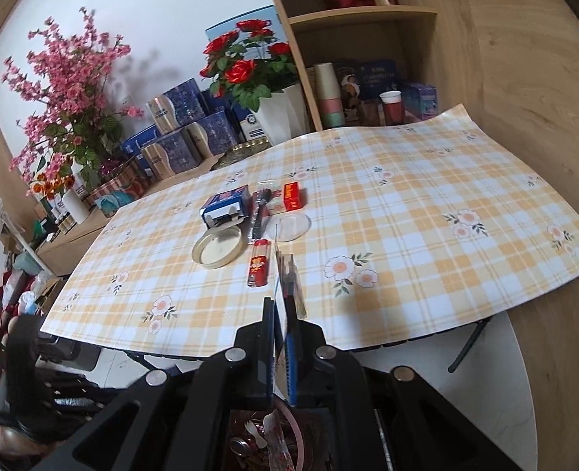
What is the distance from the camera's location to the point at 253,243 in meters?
0.392

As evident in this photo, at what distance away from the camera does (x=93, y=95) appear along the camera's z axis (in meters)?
0.763

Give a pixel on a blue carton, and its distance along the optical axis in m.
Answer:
(223, 207), 0.410 m

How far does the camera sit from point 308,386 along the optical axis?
0.205 ft

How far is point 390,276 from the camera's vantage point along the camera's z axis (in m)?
0.276

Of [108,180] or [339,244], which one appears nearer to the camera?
[339,244]

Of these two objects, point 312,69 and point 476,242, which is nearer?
point 476,242

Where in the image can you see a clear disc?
[293,228]

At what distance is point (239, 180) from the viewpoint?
1.961 ft

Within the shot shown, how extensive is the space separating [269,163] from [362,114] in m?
0.338

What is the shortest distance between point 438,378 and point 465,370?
0.091 meters

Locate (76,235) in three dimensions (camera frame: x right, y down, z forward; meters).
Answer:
(-1.095, -0.013, 0.949)

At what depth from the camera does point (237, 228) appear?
0.411 metres

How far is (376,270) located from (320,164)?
0.328 meters

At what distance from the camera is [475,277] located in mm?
233

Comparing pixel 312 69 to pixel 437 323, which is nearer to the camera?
pixel 437 323

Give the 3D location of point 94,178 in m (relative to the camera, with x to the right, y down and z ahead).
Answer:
(-1.000, -0.307, 0.987)

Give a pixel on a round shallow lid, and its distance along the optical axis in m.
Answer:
[217, 248], 0.410 m

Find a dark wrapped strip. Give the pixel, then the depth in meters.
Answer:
(256, 219), 0.411 meters

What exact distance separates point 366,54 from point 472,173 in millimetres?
671

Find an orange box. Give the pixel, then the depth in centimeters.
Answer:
[292,195], 42.6 centimeters

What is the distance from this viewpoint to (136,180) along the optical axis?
2.889 ft

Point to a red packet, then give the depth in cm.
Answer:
(258, 268), 33.5 cm
